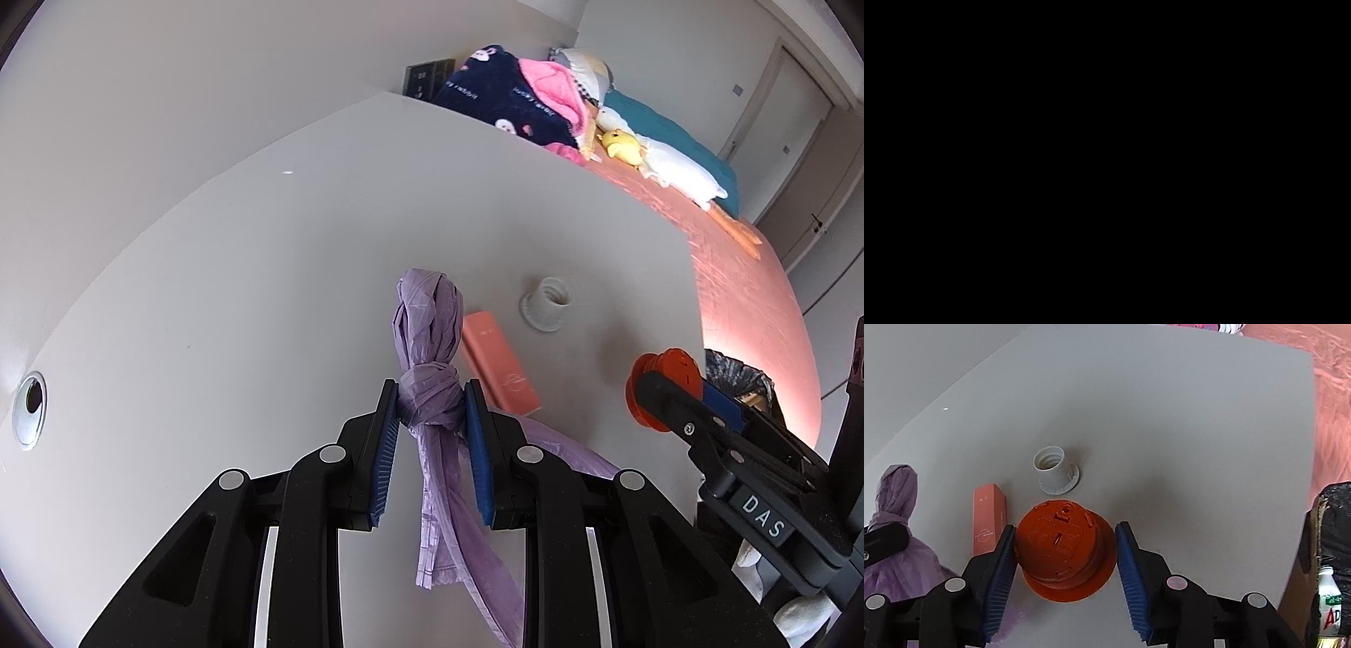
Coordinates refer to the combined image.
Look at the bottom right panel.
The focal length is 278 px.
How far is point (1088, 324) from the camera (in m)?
0.43
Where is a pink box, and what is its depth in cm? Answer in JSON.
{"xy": [989, 517], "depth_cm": 19.2}
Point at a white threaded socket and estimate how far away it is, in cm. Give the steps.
Pixel: (1055, 470)
Edge pixels: (1038, 452), (1070, 491)
Size in pixels = √((1070 - 1038)² + (491 - 452)²) = 50 px
Real size ≈ 3.8 cm
Depth = focal length · real size / size in pixels = 278 · 3.8 / 50 = 21.1 cm
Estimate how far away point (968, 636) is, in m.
0.06
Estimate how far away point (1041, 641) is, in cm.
14.1
